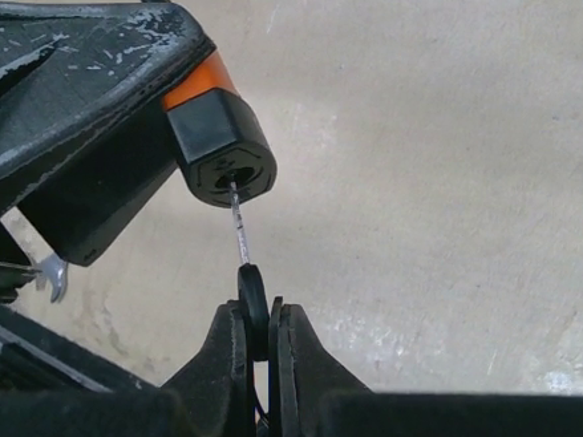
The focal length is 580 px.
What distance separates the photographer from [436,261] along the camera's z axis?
304 millimetres

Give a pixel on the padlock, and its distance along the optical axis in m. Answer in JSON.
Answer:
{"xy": [222, 149], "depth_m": 0.139}

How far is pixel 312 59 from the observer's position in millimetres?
334

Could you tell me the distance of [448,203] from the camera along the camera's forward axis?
0.30 metres

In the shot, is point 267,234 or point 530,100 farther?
point 267,234

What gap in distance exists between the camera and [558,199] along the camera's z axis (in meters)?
0.27

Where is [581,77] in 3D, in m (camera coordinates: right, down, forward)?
(0.131, -0.064, 0.262)

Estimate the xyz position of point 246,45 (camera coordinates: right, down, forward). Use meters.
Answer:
(-0.029, -0.108, 0.358)

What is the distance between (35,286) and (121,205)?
0.35 metres

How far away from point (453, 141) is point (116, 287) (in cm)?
27.5

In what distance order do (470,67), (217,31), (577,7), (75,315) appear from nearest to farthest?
1. (577,7)
2. (470,67)
3. (217,31)
4. (75,315)

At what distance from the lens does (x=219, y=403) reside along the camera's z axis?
78 mm

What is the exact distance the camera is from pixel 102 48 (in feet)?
0.45

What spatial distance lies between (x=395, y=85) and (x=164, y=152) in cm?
16.7

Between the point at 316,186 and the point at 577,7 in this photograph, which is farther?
the point at 316,186

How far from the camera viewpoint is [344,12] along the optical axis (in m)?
0.32

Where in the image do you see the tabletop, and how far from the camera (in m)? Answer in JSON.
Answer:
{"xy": [563, 221], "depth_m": 0.271}

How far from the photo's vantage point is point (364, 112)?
0.32m

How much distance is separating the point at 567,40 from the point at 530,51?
0.02 metres

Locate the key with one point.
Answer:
(242, 235)
